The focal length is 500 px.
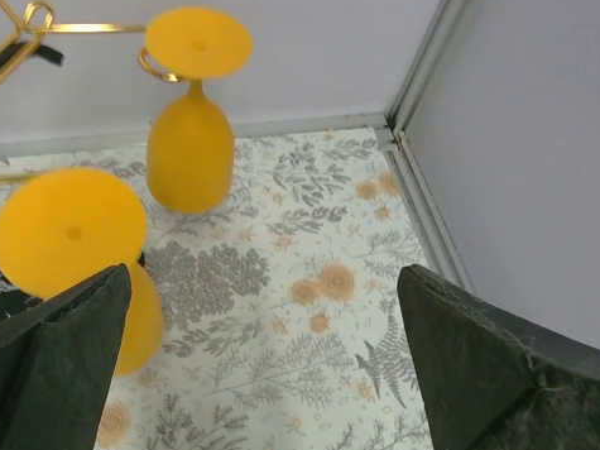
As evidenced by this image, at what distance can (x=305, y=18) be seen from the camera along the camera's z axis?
22.35 inches

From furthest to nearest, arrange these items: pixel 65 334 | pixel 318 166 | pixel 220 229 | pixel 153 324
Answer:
pixel 318 166, pixel 220 229, pixel 153 324, pixel 65 334

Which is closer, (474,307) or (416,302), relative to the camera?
(474,307)

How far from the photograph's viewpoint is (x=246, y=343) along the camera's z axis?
0.522m

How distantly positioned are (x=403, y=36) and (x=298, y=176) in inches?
8.78

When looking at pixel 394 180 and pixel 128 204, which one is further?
pixel 394 180

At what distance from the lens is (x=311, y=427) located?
490 millimetres

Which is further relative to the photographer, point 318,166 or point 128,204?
point 318,166

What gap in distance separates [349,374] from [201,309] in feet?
0.560

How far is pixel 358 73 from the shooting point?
2.202 ft

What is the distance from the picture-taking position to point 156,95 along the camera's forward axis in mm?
610

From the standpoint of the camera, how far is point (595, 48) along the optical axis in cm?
43.5

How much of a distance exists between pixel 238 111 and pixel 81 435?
60.1cm

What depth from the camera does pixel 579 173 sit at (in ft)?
1.545

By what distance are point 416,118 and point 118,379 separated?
52.6cm

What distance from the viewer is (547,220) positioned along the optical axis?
516mm

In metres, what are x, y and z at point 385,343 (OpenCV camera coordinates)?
(0.093, 0.128, 0.548)

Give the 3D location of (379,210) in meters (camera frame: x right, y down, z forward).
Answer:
(0.101, -0.019, 0.640)

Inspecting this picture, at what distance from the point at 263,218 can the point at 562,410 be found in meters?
0.541

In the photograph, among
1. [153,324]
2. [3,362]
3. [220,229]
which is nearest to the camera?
[3,362]

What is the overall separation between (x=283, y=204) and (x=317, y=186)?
0.180 feet

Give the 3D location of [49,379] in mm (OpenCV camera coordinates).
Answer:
(-49, 30, 93)

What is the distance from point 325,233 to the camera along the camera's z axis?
0.609 metres
